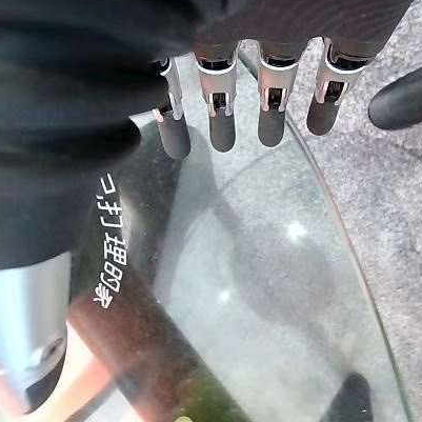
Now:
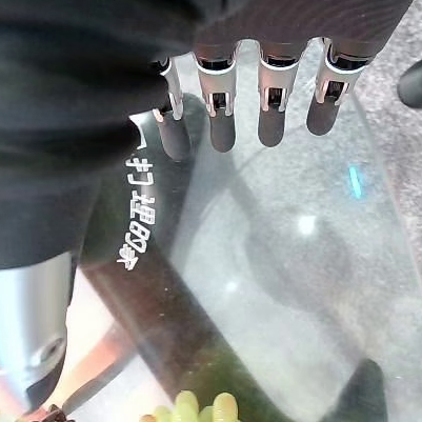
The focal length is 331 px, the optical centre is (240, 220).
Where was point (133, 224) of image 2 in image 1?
[107, 264]
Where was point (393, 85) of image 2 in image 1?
[364, 108]
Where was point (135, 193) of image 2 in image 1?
[107, 234]
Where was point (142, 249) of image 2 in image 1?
[116, 289]
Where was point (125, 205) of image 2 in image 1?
[99, 246]
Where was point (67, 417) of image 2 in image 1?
out of view
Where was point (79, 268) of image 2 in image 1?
hidden
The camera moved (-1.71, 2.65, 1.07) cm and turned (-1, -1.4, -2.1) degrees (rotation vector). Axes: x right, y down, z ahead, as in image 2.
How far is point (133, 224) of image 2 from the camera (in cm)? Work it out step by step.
Same point in image 1: (107, 264)
Lens distortion: small
Without the rotation = (107, 264) rotated by (1, 1.4, 2.1) degrees = (115, 253)
Disparity in y = 253 - 224 = 29 px
Pixels from centre = 253 - 220 = 33 px
Depth = (focal length · move down - pixels from centre · move ahead) / disparity = (331 · 2.65 - 33 · 1.07) / 29 = (877.15 - 35.31) / 29 = 841.84 / 29 = 29.0 cm
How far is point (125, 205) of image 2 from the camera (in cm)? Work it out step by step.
Same point in image 1: (99, 246)
Lens distortion: small
Without the rotation = (99, 246) rotated by (1, 1.4, 2.1) degrees = (108, 235)
Disparity in y = 235 - 205 = 30 px
Pixels from centre = 235 - 220 = 15 px
Depth = (focal length · move down - pixels from centre · move ahead) / disparity = (331 · 2.65 - 15 · 1.07) / 30 = (877.15 - 16.05) / 30 = 861.1 / 30 = 28.7 cm
